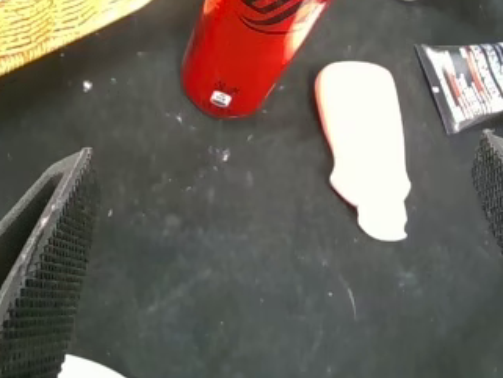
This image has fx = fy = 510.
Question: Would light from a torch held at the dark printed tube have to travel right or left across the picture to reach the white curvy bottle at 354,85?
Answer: left

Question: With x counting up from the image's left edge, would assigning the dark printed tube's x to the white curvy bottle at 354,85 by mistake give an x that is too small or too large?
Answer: too large

